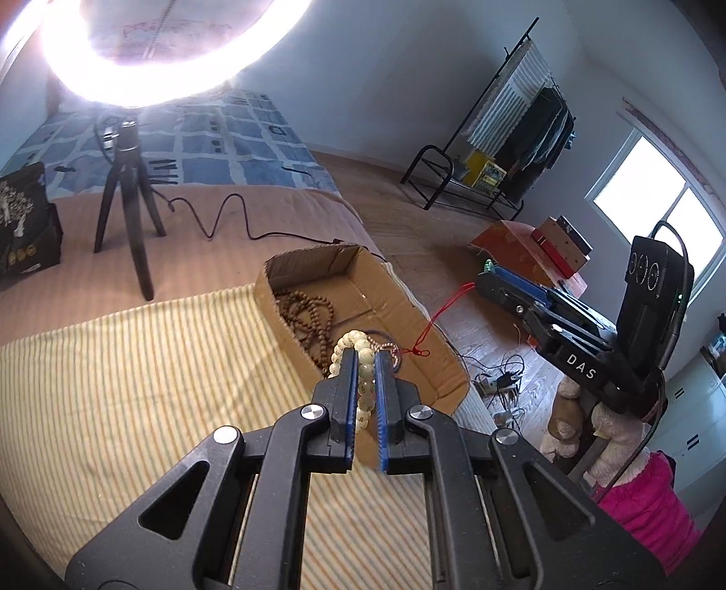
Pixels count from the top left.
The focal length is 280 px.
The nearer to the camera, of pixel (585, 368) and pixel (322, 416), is pixel (322, 416).
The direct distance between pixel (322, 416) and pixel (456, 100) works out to 235 centimeters.
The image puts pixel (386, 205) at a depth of 154 centimeters.
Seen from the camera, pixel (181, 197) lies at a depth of 39 centimeters.
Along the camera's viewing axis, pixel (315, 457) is 7 centimeters out.
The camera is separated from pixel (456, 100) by 174 centimeters.
